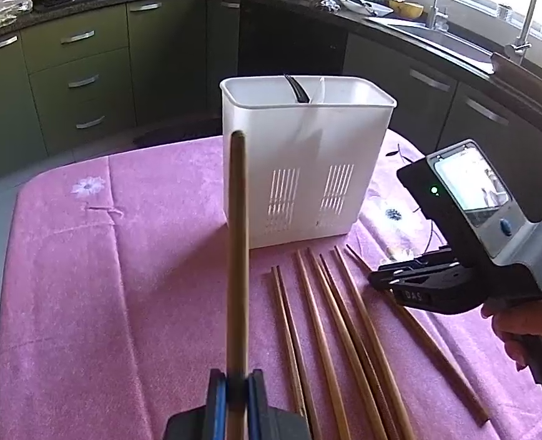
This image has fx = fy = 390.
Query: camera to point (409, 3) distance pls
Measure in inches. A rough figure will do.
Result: Approximately 49 in.
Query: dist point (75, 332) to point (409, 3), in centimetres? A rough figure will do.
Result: About 153 cm apart.
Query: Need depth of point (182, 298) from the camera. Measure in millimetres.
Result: Close to 332 mm.
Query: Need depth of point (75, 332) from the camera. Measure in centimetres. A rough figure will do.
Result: Approximately 29 cm.
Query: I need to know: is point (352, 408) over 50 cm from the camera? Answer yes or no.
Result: no
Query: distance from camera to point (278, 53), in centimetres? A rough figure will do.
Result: About 143 cm.
